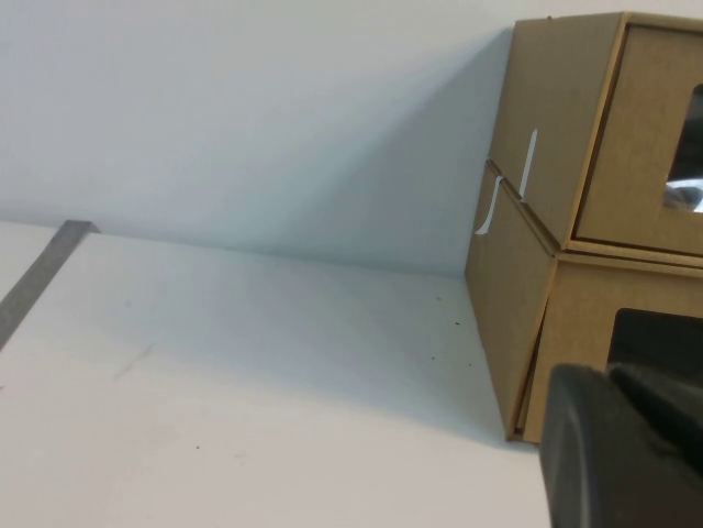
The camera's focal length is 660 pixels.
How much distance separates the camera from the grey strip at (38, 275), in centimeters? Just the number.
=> 65.2
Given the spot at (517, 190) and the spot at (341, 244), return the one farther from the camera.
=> spot at (341, 244)
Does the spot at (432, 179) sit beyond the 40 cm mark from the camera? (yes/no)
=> yes
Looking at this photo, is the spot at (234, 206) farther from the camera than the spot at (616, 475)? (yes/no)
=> yes
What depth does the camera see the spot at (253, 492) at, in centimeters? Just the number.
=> 39.8
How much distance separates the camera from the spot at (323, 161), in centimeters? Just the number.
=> 72.6
